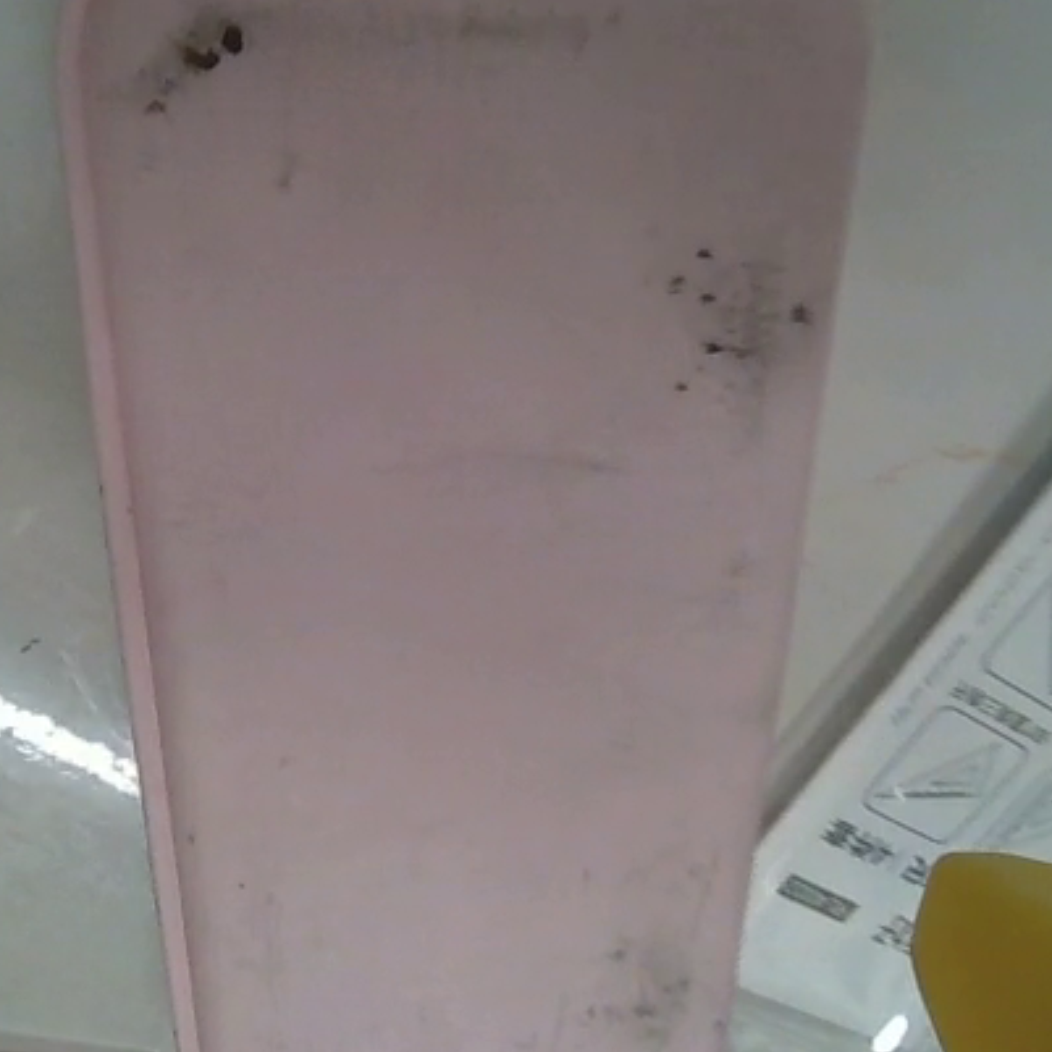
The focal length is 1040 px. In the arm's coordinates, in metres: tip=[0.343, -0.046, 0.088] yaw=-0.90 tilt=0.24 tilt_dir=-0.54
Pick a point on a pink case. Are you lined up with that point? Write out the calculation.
Pink case: at (460, 192)
Going straight down, the gripper lands at: (324, 692)
Offset right in the picture: about 0.017 m
Offset up in the picture: about 0.060 m
Picture right, in the arm's axes = (cos(yaw), sin(yaw)) = (cos(-0.90), sin(-0.90)) = (0.622, -0.783)
Picture up, in the arm's axes = (-sin(yaw), cos(yaw)) = (0.783, 0.622)
Move = offset right * picture right + offset up * picture up = 0.017 * (0.622, -0.783) + 0.060 * (0.783, 0.622) = (0.058, 0.024) m
Target = tip + move = (0.343, -0.046) + (0.058, 0.024) = (0.401, -0.022) m
Length of the move = sqrt(0.058^2 + 0.024^2) = 0.063 m
Lined up (within 0.02 m)? 0.063 >= 0.02, so no
